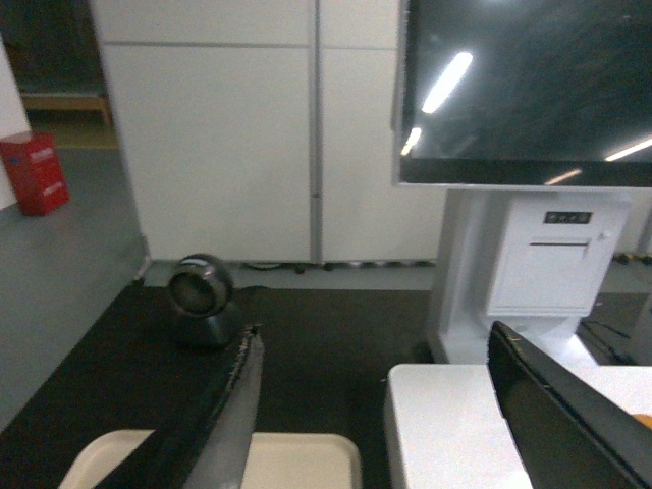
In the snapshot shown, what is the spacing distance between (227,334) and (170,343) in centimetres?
8.5

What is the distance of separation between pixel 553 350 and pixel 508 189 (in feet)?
0.846

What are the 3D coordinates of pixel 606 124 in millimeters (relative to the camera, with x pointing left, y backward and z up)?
(-237, -359, 113)

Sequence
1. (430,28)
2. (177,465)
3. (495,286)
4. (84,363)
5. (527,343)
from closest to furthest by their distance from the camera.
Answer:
1. (177,465)
2. (527,343)
3. (430,28)
4. (495,286)
5. (84,363)

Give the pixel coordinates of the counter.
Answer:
[307,336]

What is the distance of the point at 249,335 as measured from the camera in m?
0.095

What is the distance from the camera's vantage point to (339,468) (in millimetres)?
434

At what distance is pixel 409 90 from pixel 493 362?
0.984 ft

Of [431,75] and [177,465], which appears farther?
[431,75]

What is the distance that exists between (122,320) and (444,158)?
0.554 metres

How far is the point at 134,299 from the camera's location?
699 millimetres

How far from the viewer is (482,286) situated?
0.471 meters

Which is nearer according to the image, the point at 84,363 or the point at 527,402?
the point at 527,402

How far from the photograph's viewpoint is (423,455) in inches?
14.15

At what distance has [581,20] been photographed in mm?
329

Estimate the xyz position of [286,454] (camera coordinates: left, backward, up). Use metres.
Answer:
(0.054, -0.446, -0.220)

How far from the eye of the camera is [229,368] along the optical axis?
83 mm

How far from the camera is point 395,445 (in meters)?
0.389
